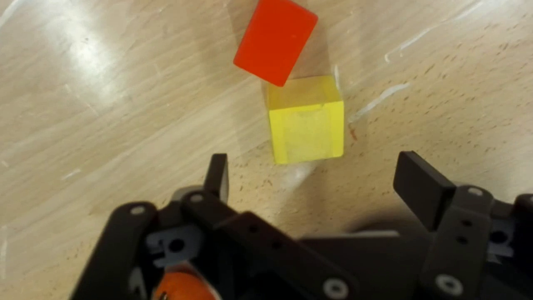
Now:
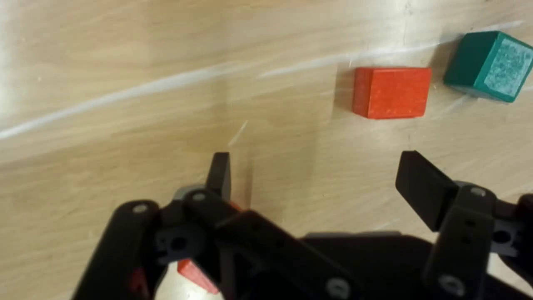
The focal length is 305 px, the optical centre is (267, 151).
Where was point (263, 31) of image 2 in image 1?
out of view
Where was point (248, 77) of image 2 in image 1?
out of view
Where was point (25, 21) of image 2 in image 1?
out of view
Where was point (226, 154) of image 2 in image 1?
moved
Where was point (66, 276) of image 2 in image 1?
[154, 123]
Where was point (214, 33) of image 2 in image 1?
out of view
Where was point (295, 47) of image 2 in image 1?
out of view
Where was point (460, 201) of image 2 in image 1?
on the gripper
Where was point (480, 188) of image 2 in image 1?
on the gripper
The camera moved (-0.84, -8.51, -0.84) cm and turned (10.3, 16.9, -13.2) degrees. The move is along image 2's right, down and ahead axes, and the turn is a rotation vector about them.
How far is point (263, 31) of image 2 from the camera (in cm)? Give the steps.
Same point in image 1: out of view, so can't triangulate
Depth by eye ≈ 17.3 cm
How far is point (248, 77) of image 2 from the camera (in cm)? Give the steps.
Same point in image 1: out of view, so can't triangulate
Depth by eye ≈ 17.8 cm
